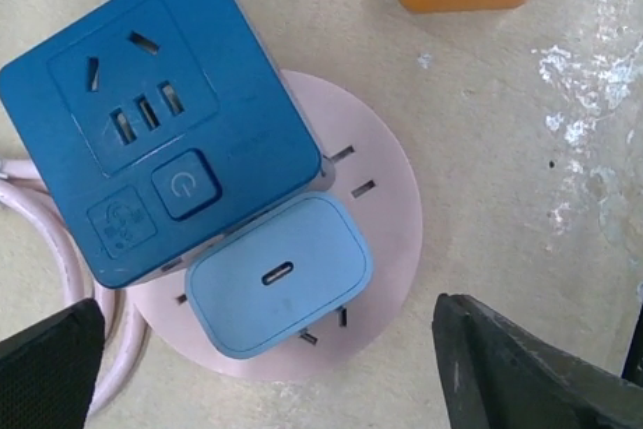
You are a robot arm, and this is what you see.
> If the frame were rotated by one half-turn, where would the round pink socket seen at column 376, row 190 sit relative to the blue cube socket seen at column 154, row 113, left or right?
left
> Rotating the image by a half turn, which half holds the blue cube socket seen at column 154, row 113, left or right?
right
